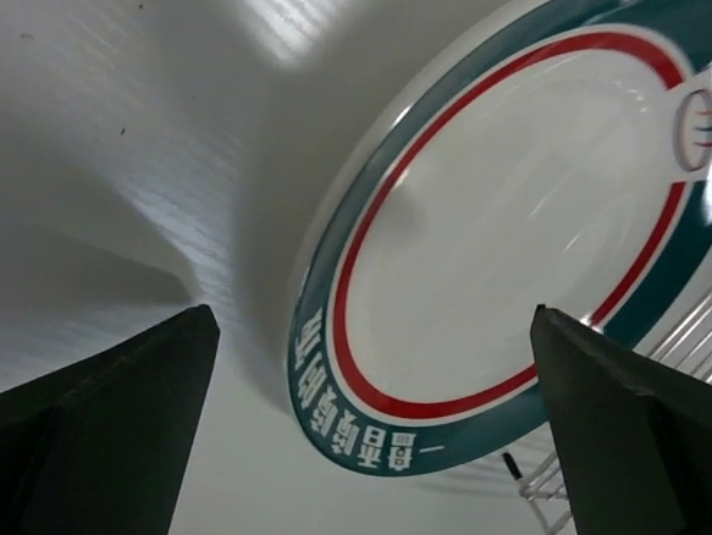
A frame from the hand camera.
the spot at pixel column 521, row 74 distance from viewpoint:
0.155 m.
the spot at pixel column 3, row 444 distance from viewpoint:
0.072 m.
the spot at pixel column 283, row 283 distance from viewpoint:
0.165 m.
the spot at pixel column 67, row 457 distance from viewpoint:
0.085 m.
